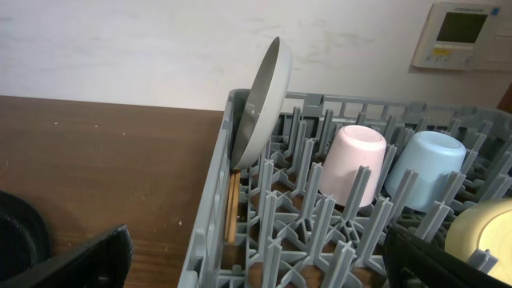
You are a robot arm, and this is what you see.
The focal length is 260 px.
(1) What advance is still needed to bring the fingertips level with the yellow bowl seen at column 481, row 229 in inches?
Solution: 4 inches
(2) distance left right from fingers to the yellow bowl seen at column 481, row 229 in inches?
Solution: 7 inches right
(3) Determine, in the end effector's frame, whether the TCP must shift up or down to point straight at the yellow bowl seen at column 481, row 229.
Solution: down
